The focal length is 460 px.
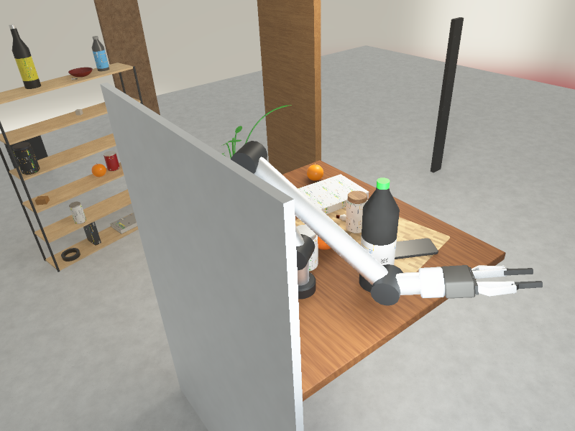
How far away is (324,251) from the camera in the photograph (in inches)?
53.87

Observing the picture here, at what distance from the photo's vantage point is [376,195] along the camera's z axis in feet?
3.553

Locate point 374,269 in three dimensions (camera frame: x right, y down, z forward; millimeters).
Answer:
(192, 120, 1017)

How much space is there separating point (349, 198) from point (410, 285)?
1.437 ft

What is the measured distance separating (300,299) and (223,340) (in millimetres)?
226

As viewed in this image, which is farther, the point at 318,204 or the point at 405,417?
the point at 405,417

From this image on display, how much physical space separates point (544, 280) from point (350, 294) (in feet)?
5.668

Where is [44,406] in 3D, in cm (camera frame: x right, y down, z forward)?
(-101.8, 79.8, 192.0)

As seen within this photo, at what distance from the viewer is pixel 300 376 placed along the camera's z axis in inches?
35.61

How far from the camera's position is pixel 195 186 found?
0.951 m

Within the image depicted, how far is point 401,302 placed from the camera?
3.848 feet

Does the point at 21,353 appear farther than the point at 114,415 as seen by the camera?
Yes

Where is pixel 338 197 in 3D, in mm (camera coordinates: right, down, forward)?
(176, -63, 1575)

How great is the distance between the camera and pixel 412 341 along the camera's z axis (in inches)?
83.74

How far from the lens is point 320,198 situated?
157.2 centimetres

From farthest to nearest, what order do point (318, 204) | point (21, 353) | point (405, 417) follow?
point (21, 353) → point (405, 417) → point (318, 204)

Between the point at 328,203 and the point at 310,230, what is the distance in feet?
1.019

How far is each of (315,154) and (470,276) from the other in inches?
73.93

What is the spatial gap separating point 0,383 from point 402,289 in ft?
6.302

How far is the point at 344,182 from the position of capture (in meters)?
1.659

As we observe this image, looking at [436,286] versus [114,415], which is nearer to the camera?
[436,286]

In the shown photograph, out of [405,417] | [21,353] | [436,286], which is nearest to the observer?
[436,286]

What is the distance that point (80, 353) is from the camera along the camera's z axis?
2152 mm
